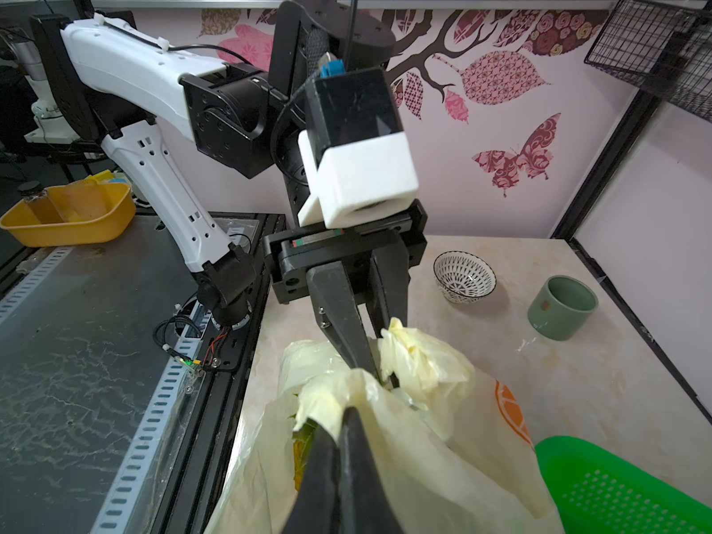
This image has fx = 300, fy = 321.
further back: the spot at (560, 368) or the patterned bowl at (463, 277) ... patterned bowl at (463, 277)
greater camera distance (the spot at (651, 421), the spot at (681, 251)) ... spot at (681, 251)
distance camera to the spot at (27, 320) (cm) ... 51.7
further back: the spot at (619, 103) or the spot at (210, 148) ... spot at (619, 103)
